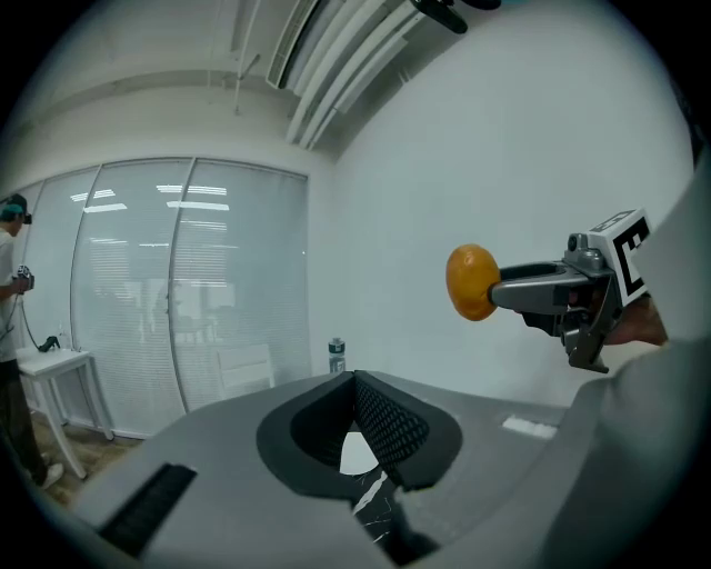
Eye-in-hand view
Input: What's the extra depth of the point at (443, 375) beyond the point at (361, 383), in inches? Answer in JSON.
Output: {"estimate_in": 21.7}
Input: Any idea how far the point at (338, 141) is from the point at (378, 337), in inches? Answer in JSON.
Output: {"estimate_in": 85.3}
Input: Which is the more distant of the point at (464, 240) and the point at (246, 145)? Answer in JSON.
Output: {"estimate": "point at (246, 145)"}
Input: Please tell me the depth of the point at (378, 337) as seen from the camera. [inches] Answer in JSON.
Output: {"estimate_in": 39.8}
Input: What's the depth to the point at (338, 141), in inches? Answer in JSON.
Output: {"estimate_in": 64.5}
